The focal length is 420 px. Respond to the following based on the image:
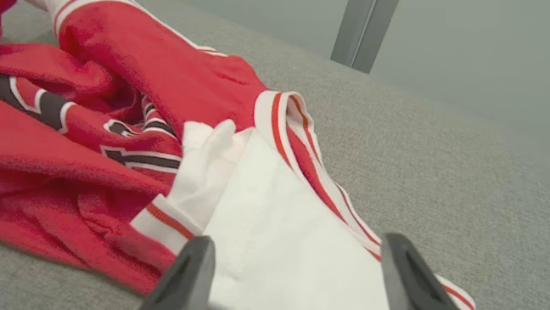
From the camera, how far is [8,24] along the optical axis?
0.304 metres

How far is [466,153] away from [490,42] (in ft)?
1.202

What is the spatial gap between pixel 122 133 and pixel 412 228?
16.1 cm

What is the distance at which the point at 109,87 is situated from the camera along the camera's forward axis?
0.722ft

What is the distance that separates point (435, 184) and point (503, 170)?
79 millimetres

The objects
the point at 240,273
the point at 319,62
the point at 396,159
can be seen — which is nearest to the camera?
the point at 240,273

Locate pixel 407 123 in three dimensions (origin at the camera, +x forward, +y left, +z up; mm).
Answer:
(333, -104, 24)

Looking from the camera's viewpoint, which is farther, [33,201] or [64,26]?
[64,26]

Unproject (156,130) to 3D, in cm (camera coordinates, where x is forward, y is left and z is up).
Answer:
(18.7, 5.2, 1.0)

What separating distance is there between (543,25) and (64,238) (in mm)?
641

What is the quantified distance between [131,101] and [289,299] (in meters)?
0.141

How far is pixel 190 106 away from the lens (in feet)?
0.643

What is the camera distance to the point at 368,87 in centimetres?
36.8

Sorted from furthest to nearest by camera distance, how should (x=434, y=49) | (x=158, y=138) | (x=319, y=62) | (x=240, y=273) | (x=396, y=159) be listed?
(x=434, y=49)
(x=319, y=62)
(x=396, y=159)
(x=158, y=138)
(x=240, y=273)

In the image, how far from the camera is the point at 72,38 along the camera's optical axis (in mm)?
231

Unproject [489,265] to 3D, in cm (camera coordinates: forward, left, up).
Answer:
(22.7, -12.1, -6.2)

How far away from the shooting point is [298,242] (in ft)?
0.496

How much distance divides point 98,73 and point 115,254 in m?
0.102

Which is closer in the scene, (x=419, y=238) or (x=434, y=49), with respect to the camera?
(x=419, y=238)

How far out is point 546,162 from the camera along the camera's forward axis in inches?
13.64

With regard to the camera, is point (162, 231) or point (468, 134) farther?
point (468, 134)

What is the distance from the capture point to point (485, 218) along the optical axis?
0.856 ft

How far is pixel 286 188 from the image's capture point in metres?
0.164
